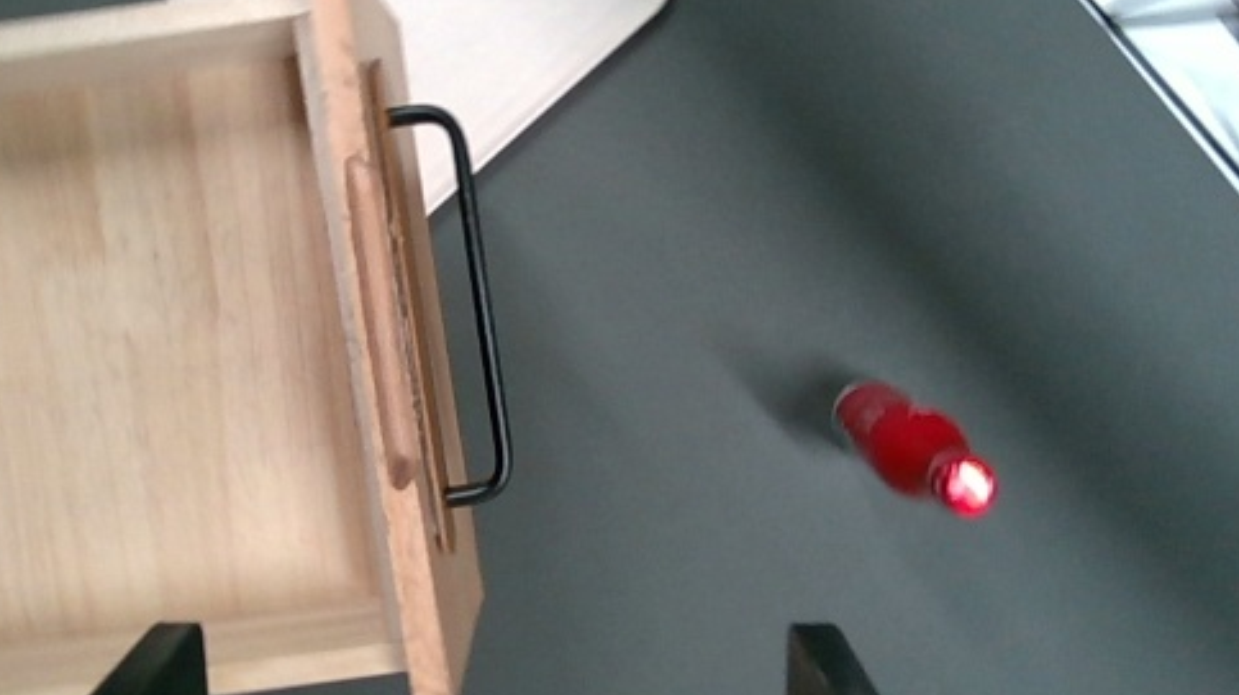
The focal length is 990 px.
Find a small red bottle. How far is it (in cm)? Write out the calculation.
Position in the image: (914, 444)
Edge pixels: (895, 489), (935, 412)
Size in the image = sqrt((935 - 895)**2 + (489 - 412)**2) = 87 px
Real size ~ 4.8 cm
Distance from the camera = focal length * real size / size in the image = 990 * 4.8 / 87 = 54.6 cm
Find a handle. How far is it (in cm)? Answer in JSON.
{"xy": [401, 116], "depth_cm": 40.5}
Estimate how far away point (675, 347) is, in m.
0.670
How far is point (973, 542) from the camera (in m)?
0.668
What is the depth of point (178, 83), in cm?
46.7
